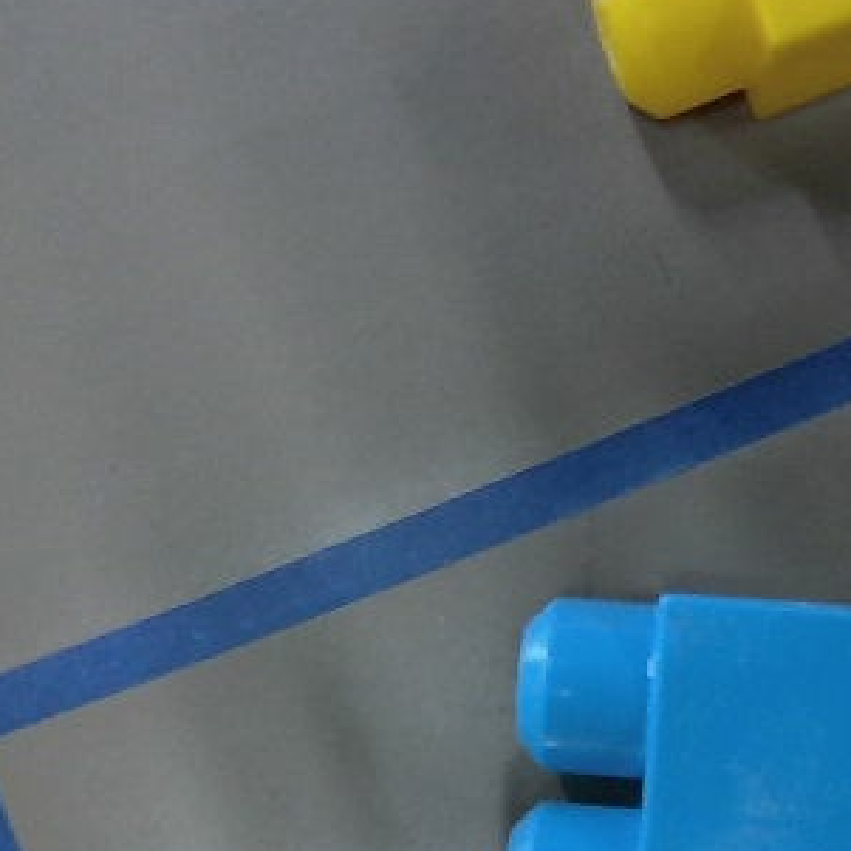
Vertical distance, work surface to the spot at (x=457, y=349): 0.00 meters
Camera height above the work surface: 0.22 meters
